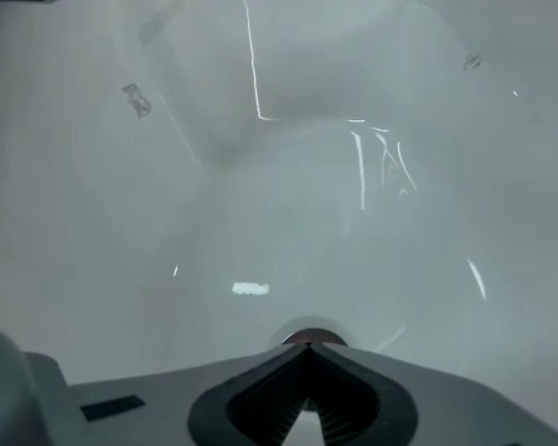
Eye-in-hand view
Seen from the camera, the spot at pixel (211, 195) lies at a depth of 40.7 cm.
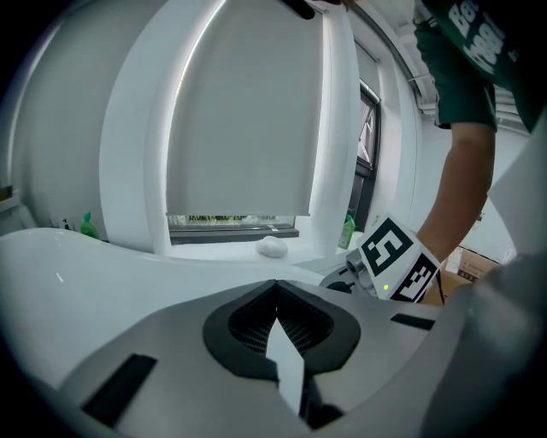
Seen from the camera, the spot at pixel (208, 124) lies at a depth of 43.9 cm.
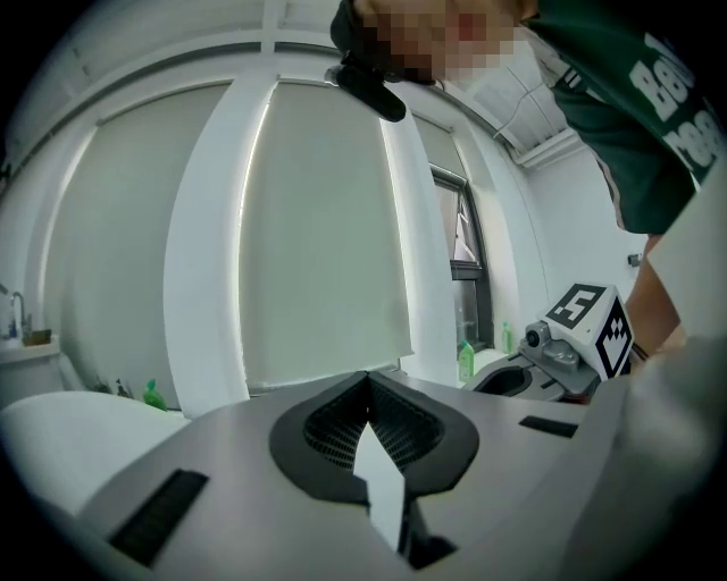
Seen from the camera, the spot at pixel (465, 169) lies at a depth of 118.4 cm.
